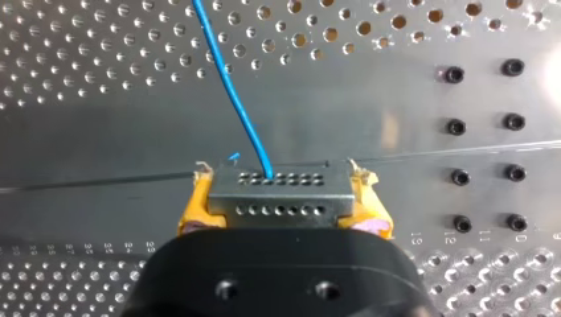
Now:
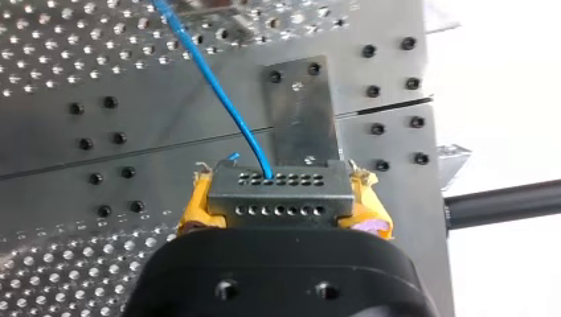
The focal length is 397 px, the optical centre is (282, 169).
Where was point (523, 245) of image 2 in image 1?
out of view
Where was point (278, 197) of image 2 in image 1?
moved
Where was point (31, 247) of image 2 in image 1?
hidden
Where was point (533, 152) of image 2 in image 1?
out of view
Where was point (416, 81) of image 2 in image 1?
out of view
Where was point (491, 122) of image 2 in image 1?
out of view
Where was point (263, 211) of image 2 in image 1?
moved
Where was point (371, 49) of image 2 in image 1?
out of view
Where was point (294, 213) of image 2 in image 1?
moved
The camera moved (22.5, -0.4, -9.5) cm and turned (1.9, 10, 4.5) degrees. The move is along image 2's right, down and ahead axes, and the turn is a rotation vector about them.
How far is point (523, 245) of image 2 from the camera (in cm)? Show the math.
Same point in image 1: out of view, so can't triangulate
Estimated depth ~ 37.1 cm
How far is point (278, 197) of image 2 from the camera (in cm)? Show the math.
Same point in image 1: it moved, so can't triangulate
Estimated depth ~ 11.5 cm
